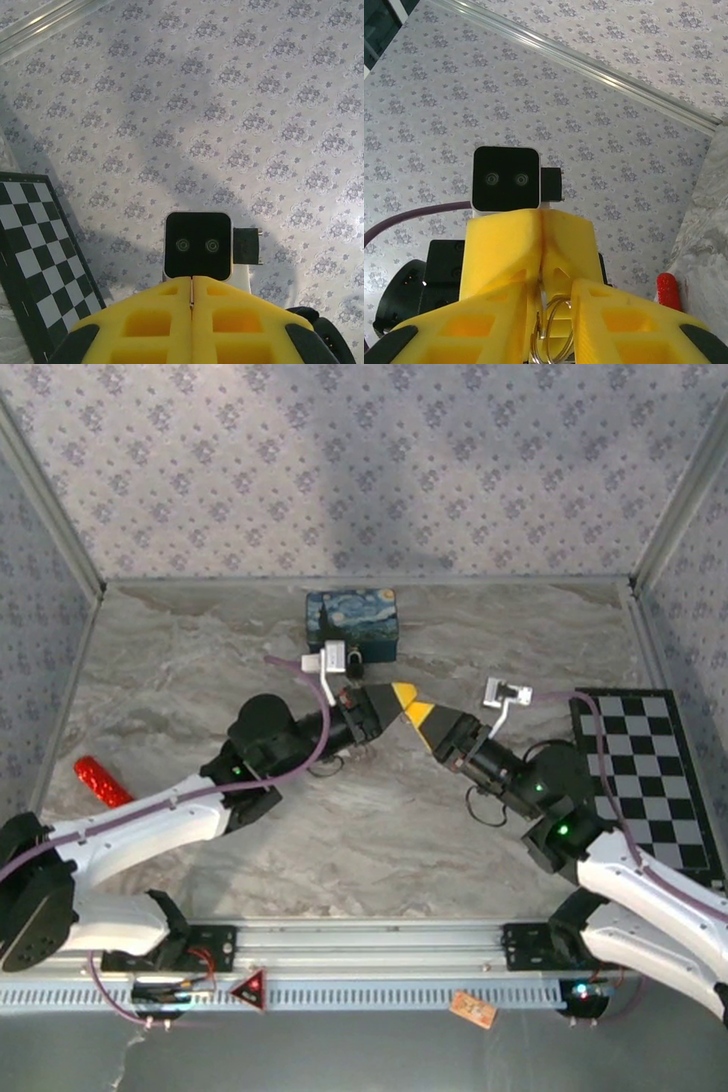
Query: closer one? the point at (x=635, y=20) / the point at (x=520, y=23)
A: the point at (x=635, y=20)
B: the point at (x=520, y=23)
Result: A
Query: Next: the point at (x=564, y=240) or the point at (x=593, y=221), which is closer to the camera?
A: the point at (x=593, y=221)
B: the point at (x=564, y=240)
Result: B
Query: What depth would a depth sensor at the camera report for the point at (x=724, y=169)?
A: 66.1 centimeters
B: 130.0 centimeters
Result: A
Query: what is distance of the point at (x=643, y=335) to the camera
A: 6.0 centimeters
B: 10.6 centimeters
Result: A
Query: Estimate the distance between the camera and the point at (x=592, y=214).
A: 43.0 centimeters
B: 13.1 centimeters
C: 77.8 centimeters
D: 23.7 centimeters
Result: C
